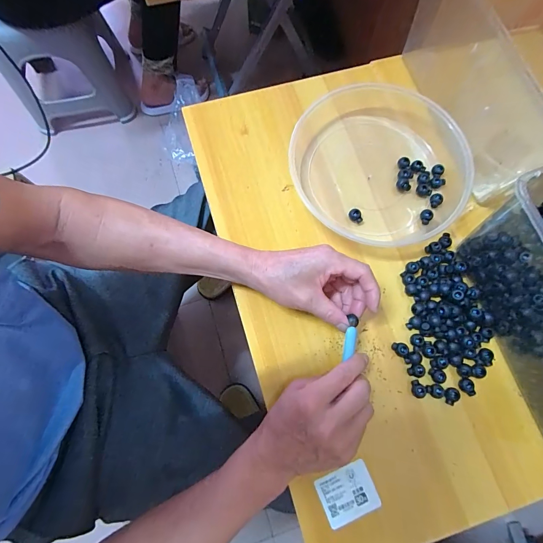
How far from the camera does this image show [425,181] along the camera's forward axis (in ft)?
1.406

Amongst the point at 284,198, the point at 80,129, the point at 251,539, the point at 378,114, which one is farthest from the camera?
the point at 80,129

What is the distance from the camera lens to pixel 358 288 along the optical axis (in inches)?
13.68

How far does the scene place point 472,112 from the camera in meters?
0.477

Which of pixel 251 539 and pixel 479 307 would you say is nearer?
pixel 479 307

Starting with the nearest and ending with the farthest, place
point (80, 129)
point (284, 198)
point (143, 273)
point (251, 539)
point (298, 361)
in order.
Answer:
point (298, 361) < point (284, 198) < point (143, 273) < point (251, 539) < point (80, 129)

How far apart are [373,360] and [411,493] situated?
0.143 m

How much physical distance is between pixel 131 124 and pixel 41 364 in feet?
3.141

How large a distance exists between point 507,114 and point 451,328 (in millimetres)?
330

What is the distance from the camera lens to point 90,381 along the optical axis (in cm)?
40.2

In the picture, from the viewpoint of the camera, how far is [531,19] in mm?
511

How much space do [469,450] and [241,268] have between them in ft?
1.078

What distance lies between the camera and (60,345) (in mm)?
369

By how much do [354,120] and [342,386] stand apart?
36.8 cm

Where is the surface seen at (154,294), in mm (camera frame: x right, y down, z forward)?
(-196, 38, 527)

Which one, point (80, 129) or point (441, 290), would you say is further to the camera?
point (80, 129)

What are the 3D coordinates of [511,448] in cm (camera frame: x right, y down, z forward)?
(27.1, 20.0, 35.6)

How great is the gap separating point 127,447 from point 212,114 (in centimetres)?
48.8

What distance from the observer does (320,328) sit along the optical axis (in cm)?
38.2

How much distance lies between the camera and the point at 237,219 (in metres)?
0.424

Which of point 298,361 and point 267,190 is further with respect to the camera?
point 267,190

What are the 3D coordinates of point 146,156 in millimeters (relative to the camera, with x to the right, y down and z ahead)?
(-412, -382, 1043)

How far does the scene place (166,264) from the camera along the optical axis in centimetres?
35.7
